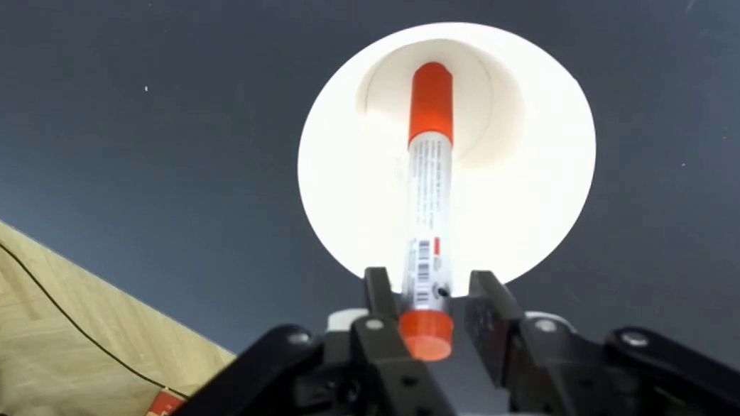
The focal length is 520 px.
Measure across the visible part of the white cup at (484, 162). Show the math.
Real size ≈ 8.9 cm
Opposite edges: (301, 138), (592, 176)
Apparent size = √((592 − 301)² + (176 − 138)²) = 293 px
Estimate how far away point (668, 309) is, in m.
0.296
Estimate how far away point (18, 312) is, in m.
1.368
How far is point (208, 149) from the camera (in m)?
0.284
